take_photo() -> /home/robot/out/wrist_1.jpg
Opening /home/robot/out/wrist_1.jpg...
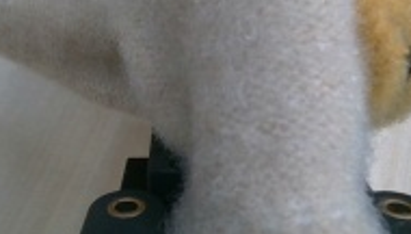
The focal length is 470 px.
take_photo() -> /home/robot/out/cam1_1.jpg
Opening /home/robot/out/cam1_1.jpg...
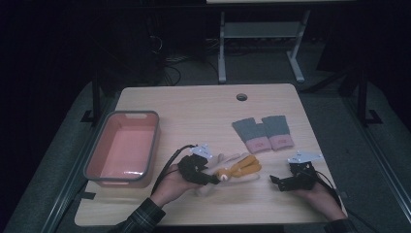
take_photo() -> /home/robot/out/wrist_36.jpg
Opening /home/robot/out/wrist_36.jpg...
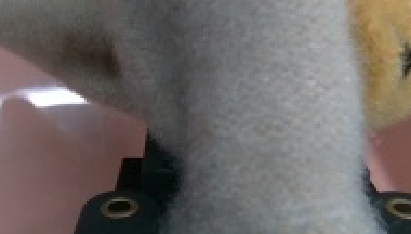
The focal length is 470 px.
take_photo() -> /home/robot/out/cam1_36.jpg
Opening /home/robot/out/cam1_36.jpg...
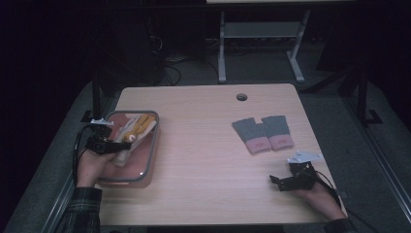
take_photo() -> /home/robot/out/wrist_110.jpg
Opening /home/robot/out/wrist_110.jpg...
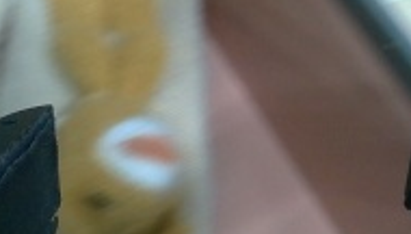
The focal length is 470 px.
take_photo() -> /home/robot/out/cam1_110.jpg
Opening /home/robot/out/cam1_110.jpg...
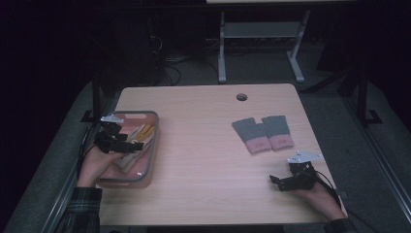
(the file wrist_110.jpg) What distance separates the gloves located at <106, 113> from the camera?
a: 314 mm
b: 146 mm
b
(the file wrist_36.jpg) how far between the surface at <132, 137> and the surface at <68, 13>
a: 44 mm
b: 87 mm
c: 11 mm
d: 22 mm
b
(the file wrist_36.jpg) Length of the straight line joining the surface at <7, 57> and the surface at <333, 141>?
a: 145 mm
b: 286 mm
a
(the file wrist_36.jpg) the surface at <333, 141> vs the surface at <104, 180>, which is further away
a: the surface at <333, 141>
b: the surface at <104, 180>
b
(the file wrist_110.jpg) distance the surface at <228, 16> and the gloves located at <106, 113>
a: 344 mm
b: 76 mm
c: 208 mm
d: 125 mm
b
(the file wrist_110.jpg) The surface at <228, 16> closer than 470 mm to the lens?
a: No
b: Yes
b
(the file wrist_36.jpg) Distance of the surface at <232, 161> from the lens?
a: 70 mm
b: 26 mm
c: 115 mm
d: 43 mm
a
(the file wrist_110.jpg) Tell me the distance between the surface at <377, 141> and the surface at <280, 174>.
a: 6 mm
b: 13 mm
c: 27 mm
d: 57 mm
d
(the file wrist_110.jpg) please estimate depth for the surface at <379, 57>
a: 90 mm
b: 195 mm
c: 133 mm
c
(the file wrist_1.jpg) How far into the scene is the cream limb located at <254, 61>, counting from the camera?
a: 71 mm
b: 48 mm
a
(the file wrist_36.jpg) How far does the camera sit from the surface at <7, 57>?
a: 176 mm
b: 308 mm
a
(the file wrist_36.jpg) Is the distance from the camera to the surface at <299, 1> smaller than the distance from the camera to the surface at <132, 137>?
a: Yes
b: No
a
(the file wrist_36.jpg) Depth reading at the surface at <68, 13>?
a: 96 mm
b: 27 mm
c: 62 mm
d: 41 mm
a
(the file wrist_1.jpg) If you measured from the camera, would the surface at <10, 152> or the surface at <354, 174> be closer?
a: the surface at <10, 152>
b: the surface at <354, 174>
b
